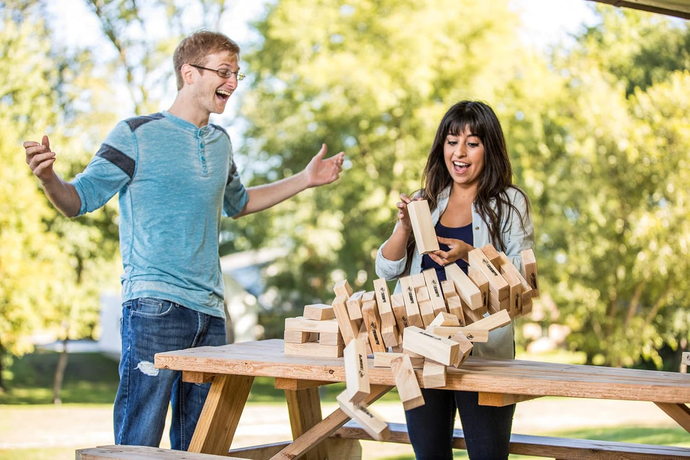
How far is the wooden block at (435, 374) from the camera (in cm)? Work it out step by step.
Opposite edges: (427, 359), (427, 388)
Actual span ≈ 9.4 cm
Span in the image = 388 - 359 = 29 px
Focal length ≈ 720 px
Distance from the camera = focal length · actual span / span in the image = 720 · 9.4 / 29 = 233.4 cm
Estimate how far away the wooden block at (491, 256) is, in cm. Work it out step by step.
Opposite edges: (481, 248), (500, 272)
Actual span ≈ 11.5 cm
Span in the image = √((500 - 481)² + (272 - 248)²) = 31 px
Distance from the camera = focal length · actual span / span in the image = 720 · 11.5 / 31 = 267.1 cm
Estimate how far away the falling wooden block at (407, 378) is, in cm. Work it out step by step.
Opposite edges: (398, 356), (415, 408)
Actual span ≈ 17.3 cm
Span in the image = √((415 - 398)² + (408 - 356)²) = 55 px
Distance from the camera = focal length · actual span / span in the image = 720 · 17.3 / 55 = 226.5 cm
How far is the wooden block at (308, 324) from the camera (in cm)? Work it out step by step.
Opposite edges: (285, 323), (338, 327)
Actual span ≈ 21.2 cm
Span in the image = √((338 - 285)² + (327 - 323)²) = 53 px
Distance from the camera = focal length · actual span / span in the image = 720 · 21.2 / 53 = 288.0 cm
